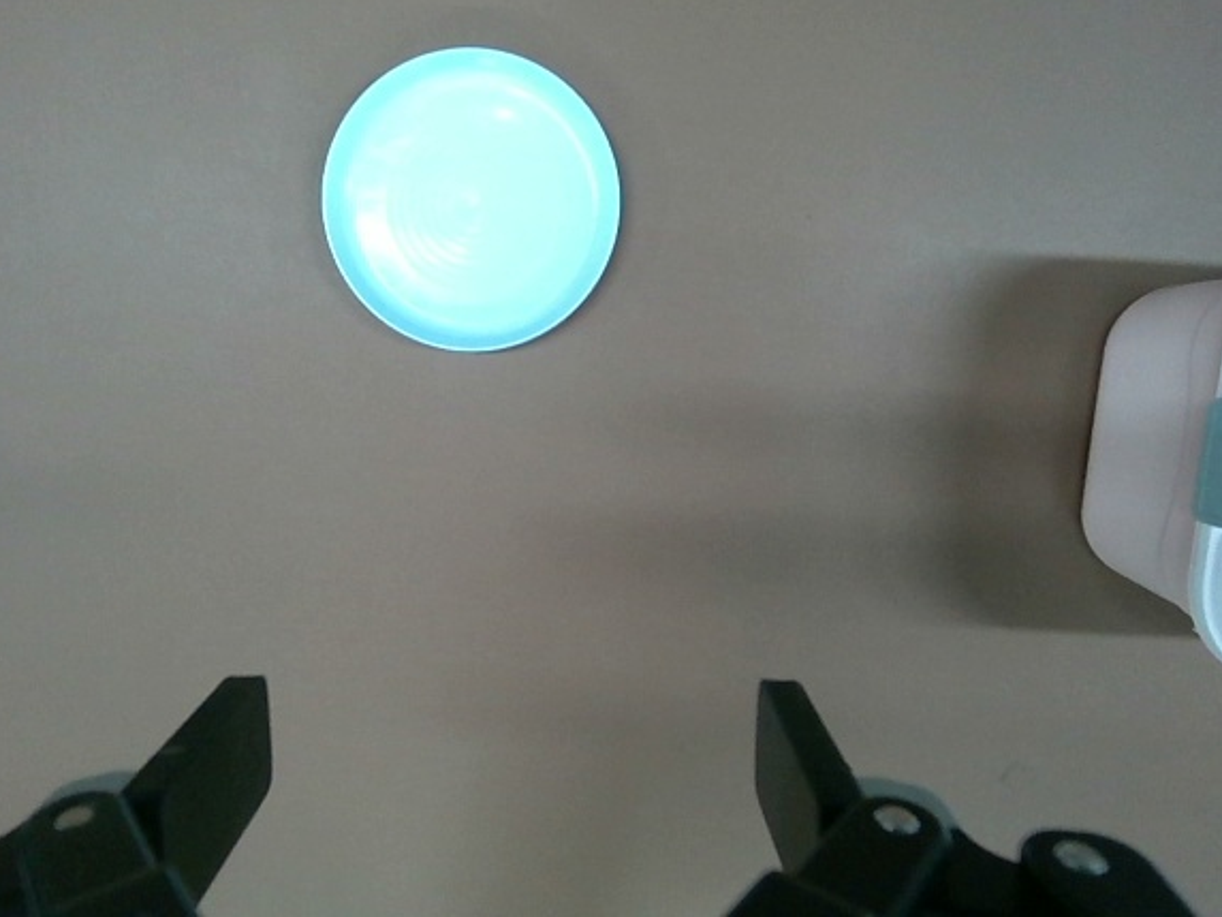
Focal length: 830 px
Judging by eye, the blue plate seen at x=473, y=199 is 53 cm from the camera.
The breadth of the blue plate seen at x=473, y=199 is about 19 cm.
The range from the camera to the box seen at x=1158, y=458 is 48 cm.
